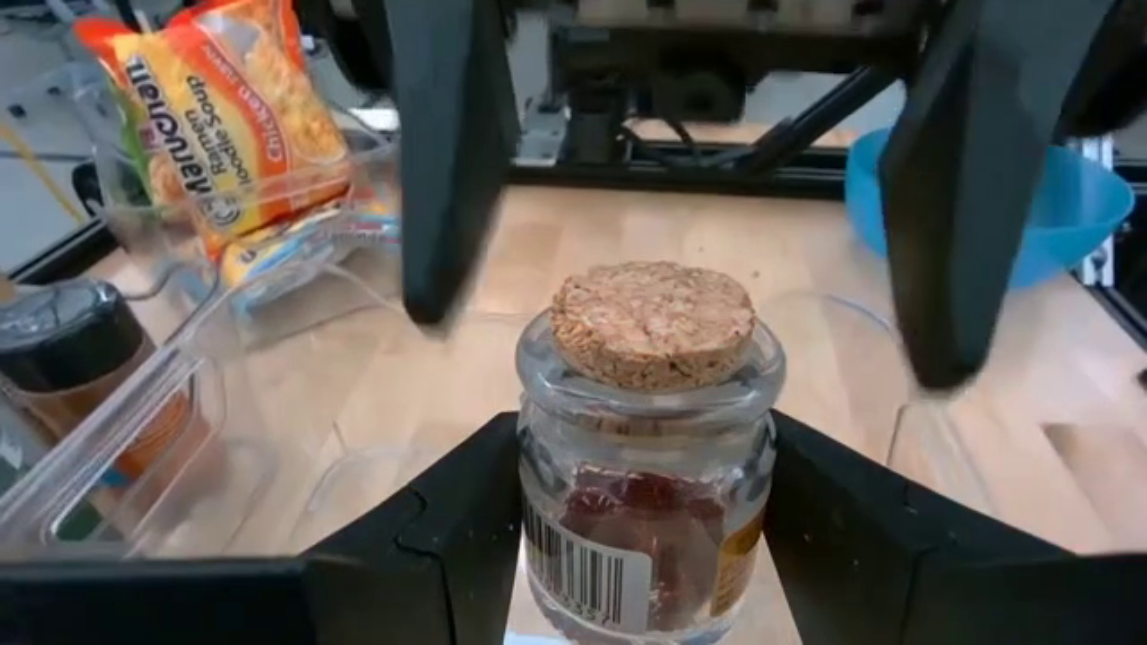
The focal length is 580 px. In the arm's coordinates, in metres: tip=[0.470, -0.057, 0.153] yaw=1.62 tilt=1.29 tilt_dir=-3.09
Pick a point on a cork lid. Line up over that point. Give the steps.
Cork lid: pixel (653, 323)
Spot straight below the gripper: (631, 429)
Offset right in the picture ≈ -0.001 m
Offset up in the picture ≈ -0.016 m, after correcting for the viewing angle (in raw pixels, the point is above the landing spot)
Picture right, in the arm's axes = (cos(yaw), sin(yaw)) = (cos(1.62), sin(1.62)) = (-0.049, 0.999)
Picture up, in the arm's axes = (-sin(yaw), cos(yaw)) = (-0.999, -0.049)
Move = offset right × picture right + offset up × picture up = -0.001 × (-0.049, 0.999) + (-0.016) × (-0.999, -0.049) = (0.016, 0.000) m
Goal = tip + move = (0.470, -0.057) + (0.016, 0.000) = (0.486, -0.057) m
Length of the move = √(0.016² + 0.000²) = 0.016 m
Already lined up (within 0.02 m)? 0.016 < 0.02, so yes
